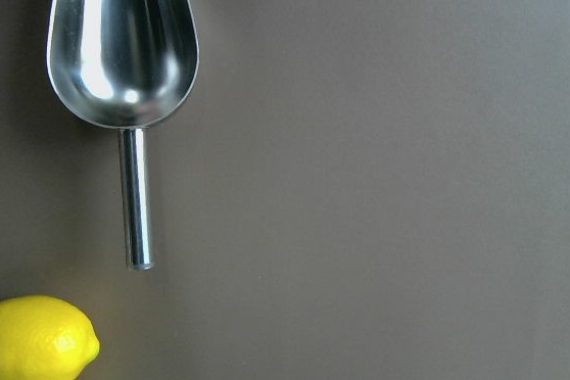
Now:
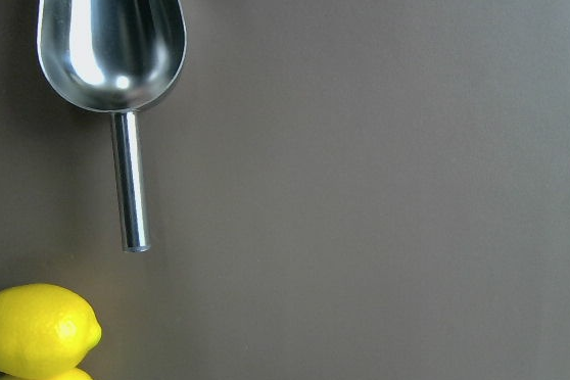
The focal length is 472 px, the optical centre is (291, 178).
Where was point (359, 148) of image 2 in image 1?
[365, 169]
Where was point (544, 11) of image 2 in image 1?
[554, 40]
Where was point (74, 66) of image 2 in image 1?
[83, 80]
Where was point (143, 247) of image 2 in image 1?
[147, 265]
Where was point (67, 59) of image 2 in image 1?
[77, 72]
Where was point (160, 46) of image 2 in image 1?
[171, 60]
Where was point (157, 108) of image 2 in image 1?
[166, 123]
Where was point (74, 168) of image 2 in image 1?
[77, 179]
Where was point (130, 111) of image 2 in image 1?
[139, 128]
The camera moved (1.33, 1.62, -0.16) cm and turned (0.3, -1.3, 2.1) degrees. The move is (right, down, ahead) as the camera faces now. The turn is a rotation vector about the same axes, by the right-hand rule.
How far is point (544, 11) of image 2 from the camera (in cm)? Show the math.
Match in image 1: (554, 40)
Lens distortion: small
With the camera's turn undone = (554, 40) rotated by (-0.3, 1.3, -2.1) degrees = (563, 31)
Shift in y = 31 - 11 = 20 px
Pixels from centre = 31 - 178 = -147 px
Depth = (focal length * move down - pixels from centre * move ahead) / shift = (472 * 1.62 - (-147) * (-0.16)) / 20 = (764.64 - 23.52) / 20 = 741.12 / 20 = 37.1 cm
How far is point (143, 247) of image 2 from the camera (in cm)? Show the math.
Match in image 1: (147, 265)
Lens distortion: small
With the camera's turn undone = (147, 265) rotated by (-0.3, 1.3, -2.1) degrees = (162, 272)
Shift in y = 272 - 247 = 25 px
Pixels from centre = 272 - 178 = 94 px
Depth = (focal length * move down - pixels from centre * move ahead) / shift = (472 * 1.62 - 94 * (-0.16)) / 25 = (764.64 - (-15.04)) / 25 = 779.68 / 25 = 31.2 cm
